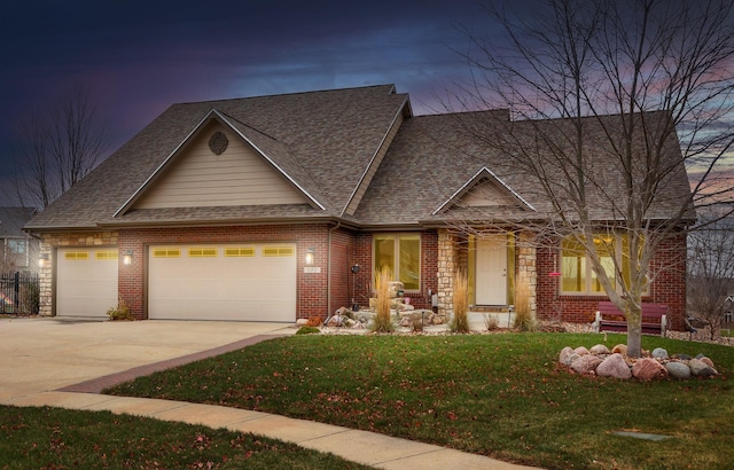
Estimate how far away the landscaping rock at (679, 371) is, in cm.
957.8
